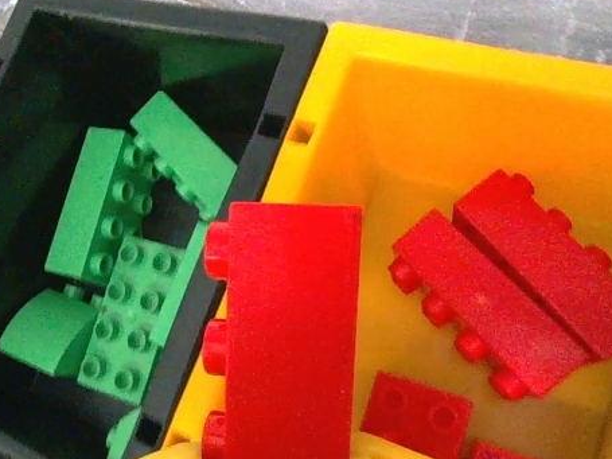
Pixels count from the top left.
[request] Suppose a straight sweep across the picture passes the red lego at x=423, y=419 and then the green brick at x=121, y=356. Does it end on the left or right side?
[reply] left
[request] Would cropping away the left half of this picture keep the part of the black container at x=80, y=59 in view?
[reply] no
[request] To tow the green lego at x=106, y=205 closer to the centre of the photo, which side of it should the rope be tied to, left or right?
[reply] right
